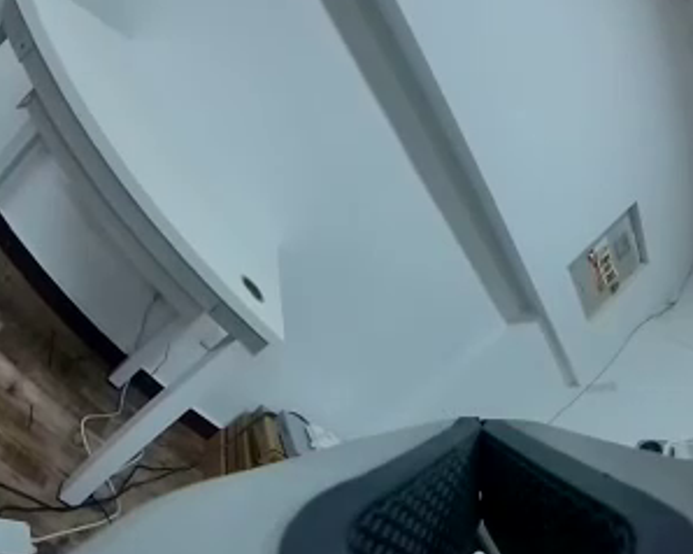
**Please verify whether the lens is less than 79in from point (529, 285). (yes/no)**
Yes

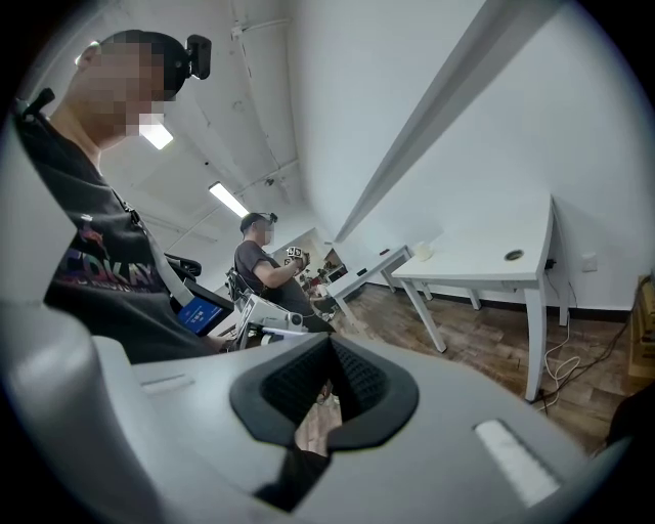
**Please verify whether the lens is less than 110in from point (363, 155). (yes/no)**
Yes

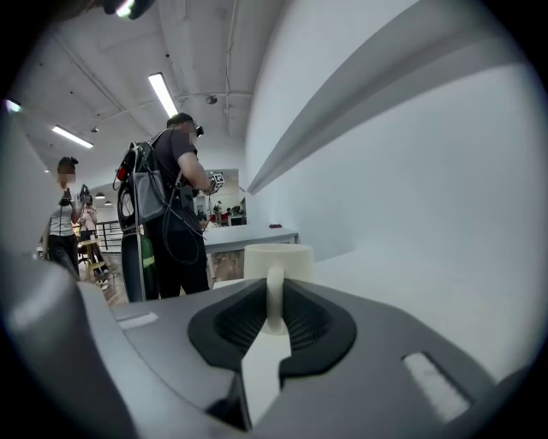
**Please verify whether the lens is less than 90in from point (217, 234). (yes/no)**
Yes

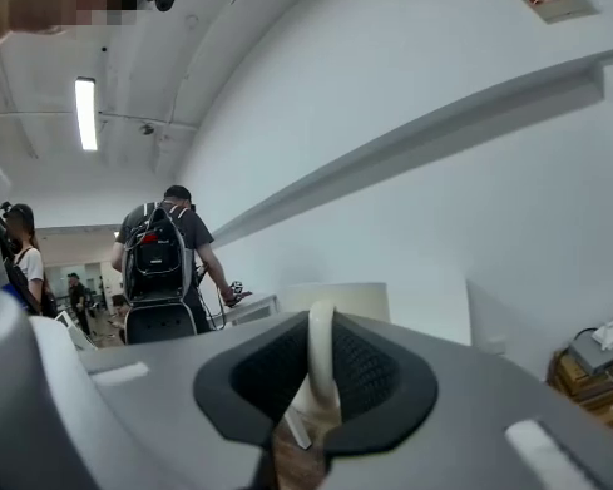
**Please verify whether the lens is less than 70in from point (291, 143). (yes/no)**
Yes

